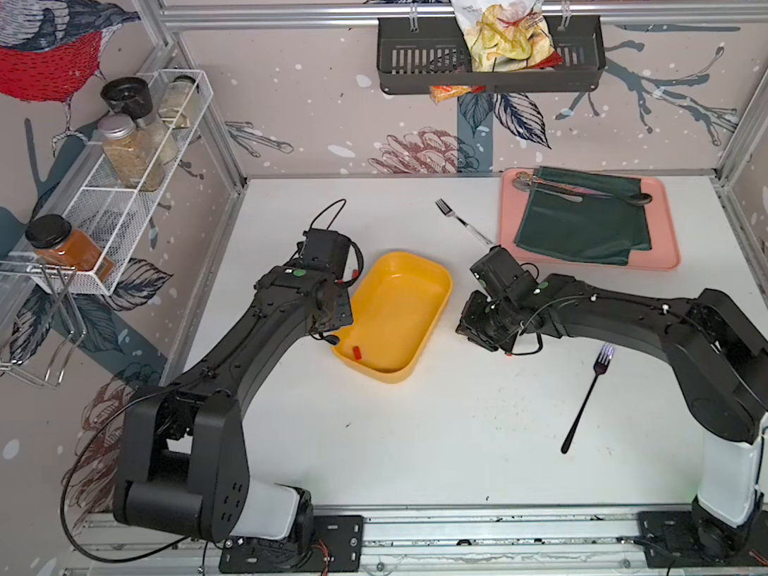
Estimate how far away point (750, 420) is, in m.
0.49
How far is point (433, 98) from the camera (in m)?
0.92
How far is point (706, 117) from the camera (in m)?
1.19
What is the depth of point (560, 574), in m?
0.72
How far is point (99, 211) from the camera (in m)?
0.76
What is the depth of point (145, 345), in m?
0.93
